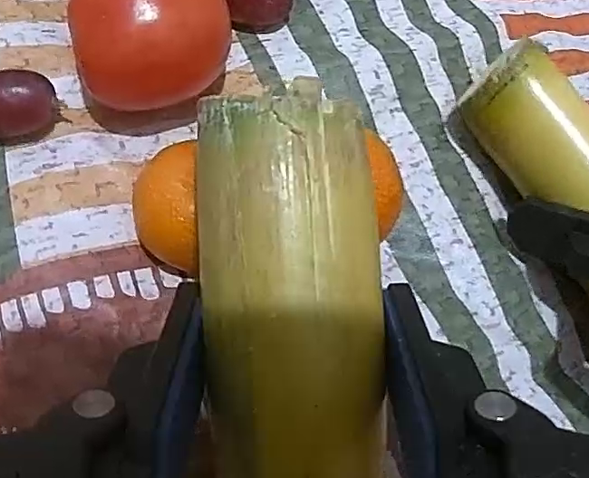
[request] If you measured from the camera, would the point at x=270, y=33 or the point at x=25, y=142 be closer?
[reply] the point at x=25, y=142
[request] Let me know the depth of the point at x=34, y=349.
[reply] 12.8 centimetres
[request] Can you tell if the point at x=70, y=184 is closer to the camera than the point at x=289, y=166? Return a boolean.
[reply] false
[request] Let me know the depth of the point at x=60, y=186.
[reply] 14.5 centimetres
